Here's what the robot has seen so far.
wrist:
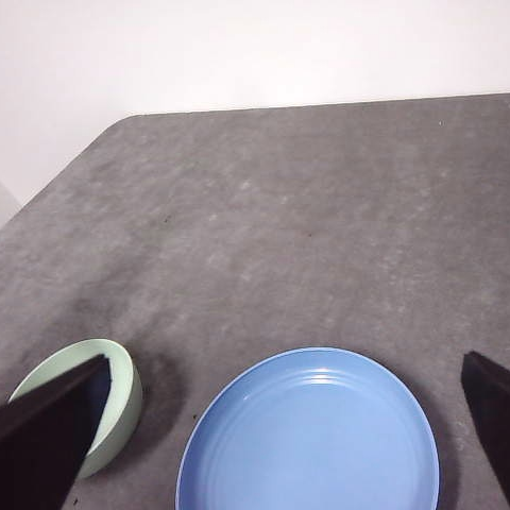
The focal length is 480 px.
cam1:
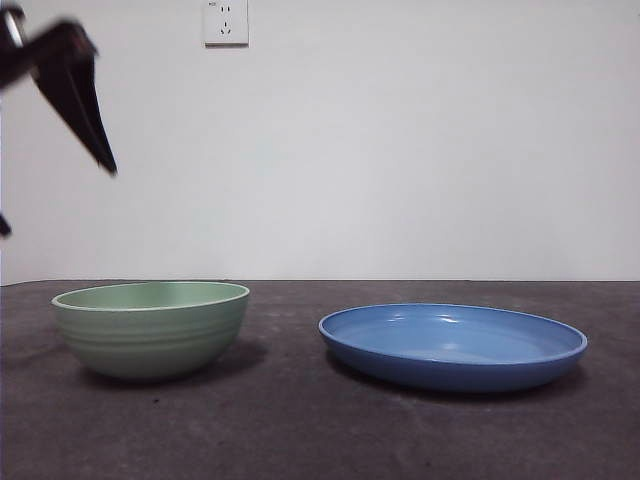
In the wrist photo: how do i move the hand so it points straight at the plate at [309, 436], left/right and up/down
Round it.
Right: 2 centimeters, then down: 21 centimeters
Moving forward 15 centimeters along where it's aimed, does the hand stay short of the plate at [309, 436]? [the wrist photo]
Yes
